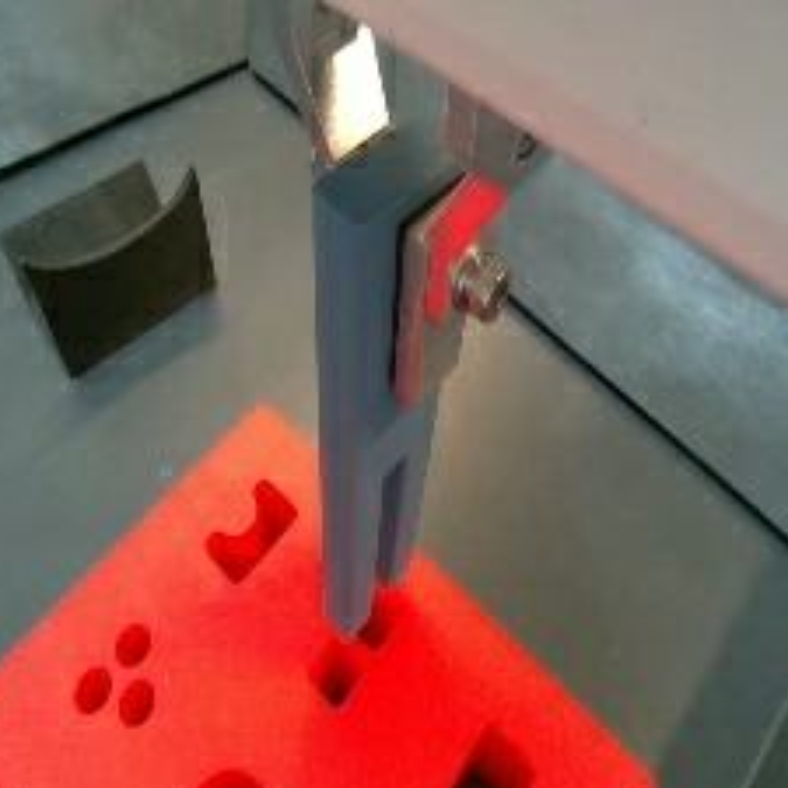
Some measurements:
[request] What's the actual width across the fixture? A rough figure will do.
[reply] 122 millimetres
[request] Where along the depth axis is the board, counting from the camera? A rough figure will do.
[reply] 218 millimetres
